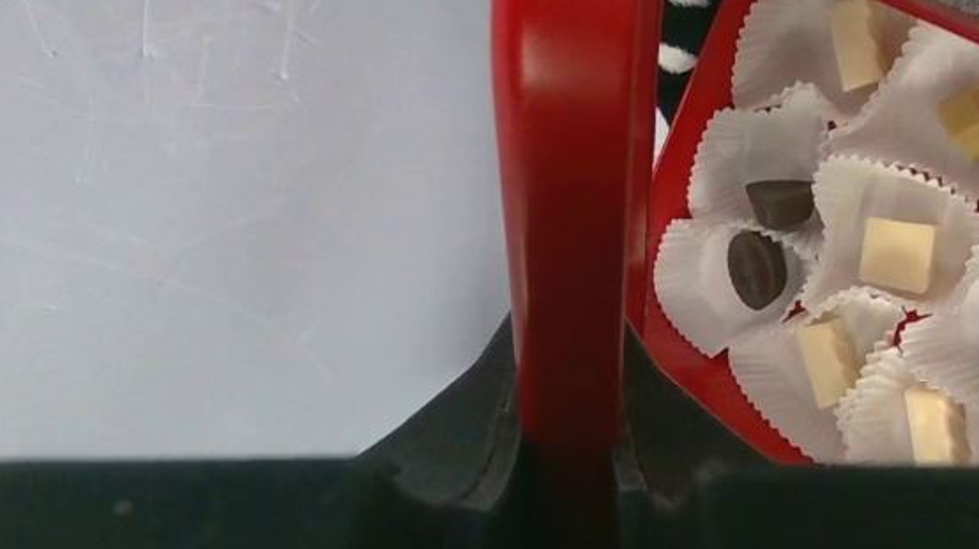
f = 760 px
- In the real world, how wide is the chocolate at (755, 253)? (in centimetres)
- ~2.8 centimetres
